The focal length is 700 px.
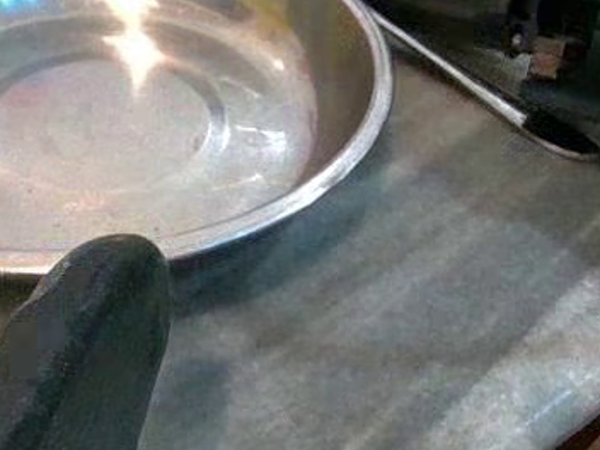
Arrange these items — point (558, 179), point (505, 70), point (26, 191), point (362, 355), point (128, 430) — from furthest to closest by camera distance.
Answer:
point (505, 70) > point (558, 179) > point (26, 191) > point (362, 355) > point (128, 430)

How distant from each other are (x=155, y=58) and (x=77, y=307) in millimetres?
148

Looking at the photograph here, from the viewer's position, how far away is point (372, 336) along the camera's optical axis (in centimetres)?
15.6

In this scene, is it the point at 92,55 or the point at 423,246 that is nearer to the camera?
the point at 423,246

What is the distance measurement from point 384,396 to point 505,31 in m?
0.122

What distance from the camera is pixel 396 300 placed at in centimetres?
16.3

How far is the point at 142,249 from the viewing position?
9.4 centimetres

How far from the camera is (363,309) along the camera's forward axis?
16.1 centimetres

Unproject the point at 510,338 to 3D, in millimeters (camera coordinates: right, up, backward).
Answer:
(49, -27, -159)

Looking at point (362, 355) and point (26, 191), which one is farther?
point (26, 191)

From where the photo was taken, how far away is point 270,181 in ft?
0.591

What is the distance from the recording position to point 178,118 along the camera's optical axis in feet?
0.651

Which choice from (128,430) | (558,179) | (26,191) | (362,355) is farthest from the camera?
(558,179)

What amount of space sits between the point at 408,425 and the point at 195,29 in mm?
139

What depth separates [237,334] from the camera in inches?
5.99

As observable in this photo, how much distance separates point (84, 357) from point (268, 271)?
95mm

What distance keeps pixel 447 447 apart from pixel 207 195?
0.277 ft

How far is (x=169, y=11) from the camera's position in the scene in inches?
8.74

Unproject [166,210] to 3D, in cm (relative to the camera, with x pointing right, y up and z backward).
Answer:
(-3.2, 0.3, -17.3)

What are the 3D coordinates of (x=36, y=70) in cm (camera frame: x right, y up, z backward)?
(-7.4, 4.4, -20.3)

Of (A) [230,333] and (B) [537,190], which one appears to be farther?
(B) [537,190]

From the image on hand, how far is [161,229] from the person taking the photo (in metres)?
0.168

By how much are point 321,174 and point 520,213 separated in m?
0.068
